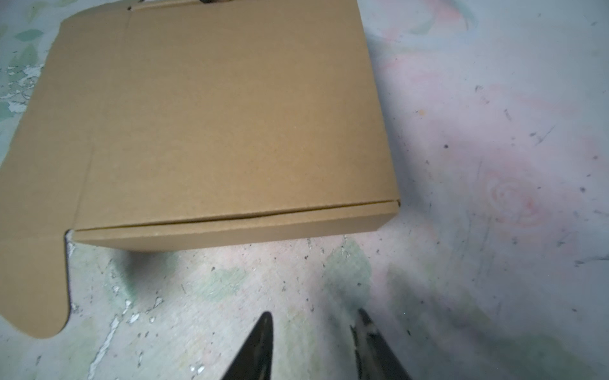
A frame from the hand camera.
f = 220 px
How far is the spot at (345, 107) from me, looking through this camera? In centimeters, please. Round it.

12 centimetres

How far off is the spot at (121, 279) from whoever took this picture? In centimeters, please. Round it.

14 centimetres

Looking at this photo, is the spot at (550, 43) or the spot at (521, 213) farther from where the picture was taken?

the spot at (550, 43)

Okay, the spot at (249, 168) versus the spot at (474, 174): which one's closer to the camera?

the spot at (249, 168)

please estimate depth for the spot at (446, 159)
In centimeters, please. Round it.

16 centimetres

